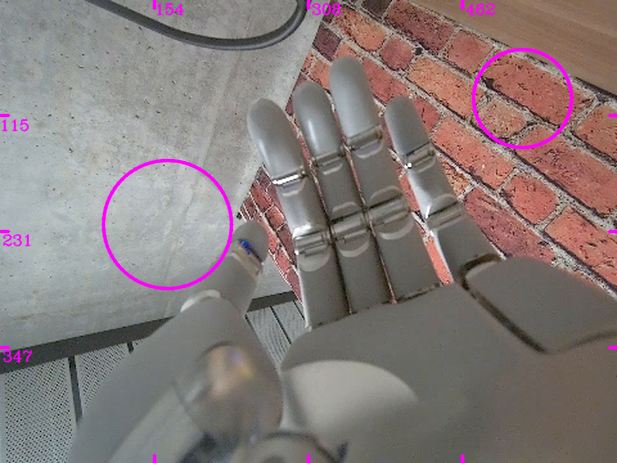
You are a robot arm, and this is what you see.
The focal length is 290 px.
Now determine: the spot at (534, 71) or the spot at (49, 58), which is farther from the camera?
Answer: The spot at (49, 58)
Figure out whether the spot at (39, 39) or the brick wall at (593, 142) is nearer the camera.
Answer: The brick wall at (593, 142)
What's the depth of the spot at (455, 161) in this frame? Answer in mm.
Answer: 595 millimeters
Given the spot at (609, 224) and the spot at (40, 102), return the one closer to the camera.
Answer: The spot at (609, 224)
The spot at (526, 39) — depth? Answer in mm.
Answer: 462 millimeters
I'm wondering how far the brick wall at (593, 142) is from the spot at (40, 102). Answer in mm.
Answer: 1163 millimeters
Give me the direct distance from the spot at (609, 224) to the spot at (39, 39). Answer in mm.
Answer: 1163 millimeters
